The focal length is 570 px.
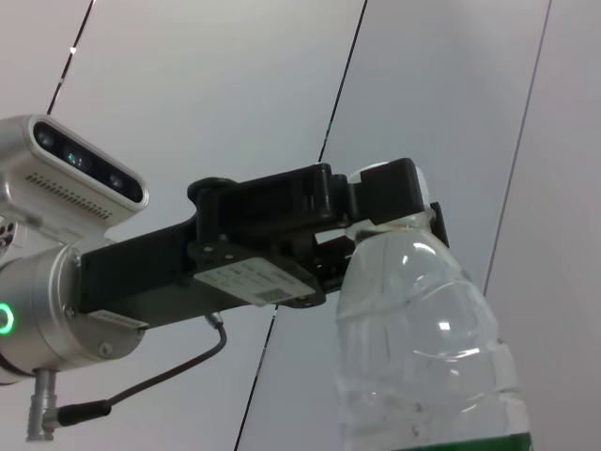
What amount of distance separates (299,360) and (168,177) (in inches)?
12.77

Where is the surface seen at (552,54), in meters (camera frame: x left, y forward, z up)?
(-0.267, 0.624, 0.187)

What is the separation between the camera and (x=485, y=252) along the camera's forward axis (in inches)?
23.77

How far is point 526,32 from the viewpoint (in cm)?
66.5

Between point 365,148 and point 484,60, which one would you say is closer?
point 484,60

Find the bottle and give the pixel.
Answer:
(423, 338)

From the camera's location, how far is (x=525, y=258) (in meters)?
0.56

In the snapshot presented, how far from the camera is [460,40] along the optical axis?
2.487ft

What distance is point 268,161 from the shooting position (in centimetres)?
90.7

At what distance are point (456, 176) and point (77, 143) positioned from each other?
53.3 cm

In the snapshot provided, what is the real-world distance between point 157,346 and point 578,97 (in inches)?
24.34

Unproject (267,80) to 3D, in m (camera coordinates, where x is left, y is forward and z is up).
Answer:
(0.063, 0.909, 0.234)

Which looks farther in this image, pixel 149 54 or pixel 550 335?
pixel 149 54

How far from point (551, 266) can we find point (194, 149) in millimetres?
525

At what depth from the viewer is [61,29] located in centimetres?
76.2

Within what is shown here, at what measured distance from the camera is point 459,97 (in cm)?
72.1

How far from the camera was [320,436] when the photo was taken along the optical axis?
72.0cm

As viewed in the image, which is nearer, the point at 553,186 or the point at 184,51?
the point at 553,186
